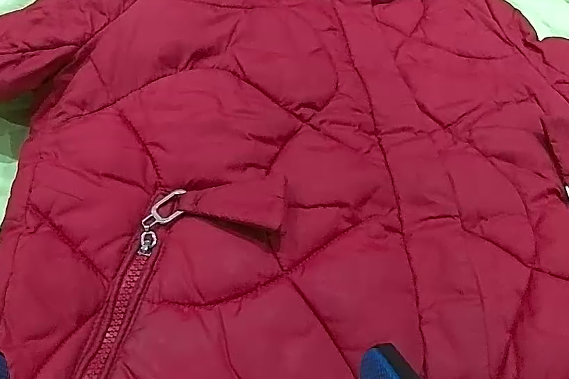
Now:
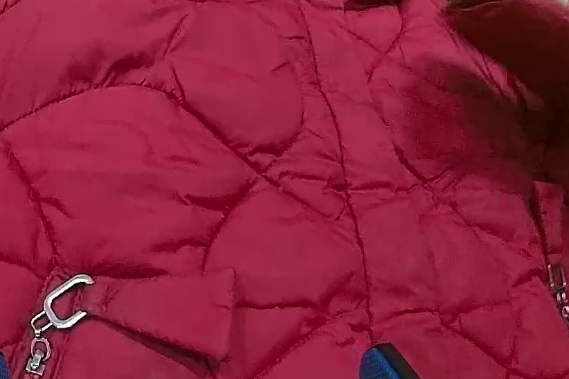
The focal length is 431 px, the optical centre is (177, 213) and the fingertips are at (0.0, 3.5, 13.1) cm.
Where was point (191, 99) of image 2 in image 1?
[249, 75]
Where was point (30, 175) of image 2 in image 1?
[138, 129]
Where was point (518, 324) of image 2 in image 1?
[539, 232]
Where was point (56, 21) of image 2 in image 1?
[147, 28]
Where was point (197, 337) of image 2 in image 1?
[260, 216]
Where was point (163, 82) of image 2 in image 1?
[228, 65]
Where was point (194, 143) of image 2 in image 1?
[253, 102]
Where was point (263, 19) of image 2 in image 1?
[300, 17]
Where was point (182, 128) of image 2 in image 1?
[244, 93]
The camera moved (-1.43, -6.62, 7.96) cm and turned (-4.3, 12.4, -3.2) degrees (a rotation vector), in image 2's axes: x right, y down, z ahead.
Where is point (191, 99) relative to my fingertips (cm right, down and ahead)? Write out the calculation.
In image 1: (249, 75)
Lens distortion: too large to triangulate
Estimated depth: about 23.5 cm
Right of the camera = (x - centre x) * depth / focal length = (191 - 177) * 23.5 / 431 = 0.8 cm
Down from the camera = (y - centre y) * depth / focal length = (99 - 213) * 23.5 / 431 = -6.2 cm
Offset = (right, down, depth) - fingertips = (0.8, -6.2, 23.5) - (0.0, 3.5, 13.1) = (0.8, -9.7, 10.4) cm
Would closing now pinch that exact spot? no
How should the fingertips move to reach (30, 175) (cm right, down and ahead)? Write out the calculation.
In image 1: (138, 129)
Lens distortion: small
Without the rotation = (138, 129) rotated by (4.3, -12.4, 3.2) degrees = (45, 85)
Disparity in y = 85 - 175 = -90 px
Pixels from centre = 85 - 213 = -128 px
Depth = (focal length * move down - pixels from centre * move ahead) / disparity = (431 * (-6.62) - (-128) * 7.96) / (-90) = (-2853.22 - (-1018.88)) / (-90) = -1834.34 / (-90) = 20.4 cm
Right of the camera: about -7.2 cm
Down from the camera: about -1.9 cm
Offset = (right, down, depth) - fingertips = (-7.2, -1.9, 20.4) - (0.0, 3.5, 13.1) = (-7.2, -5.4, 7.3) cm
Would closing now pinch that exact spot? no
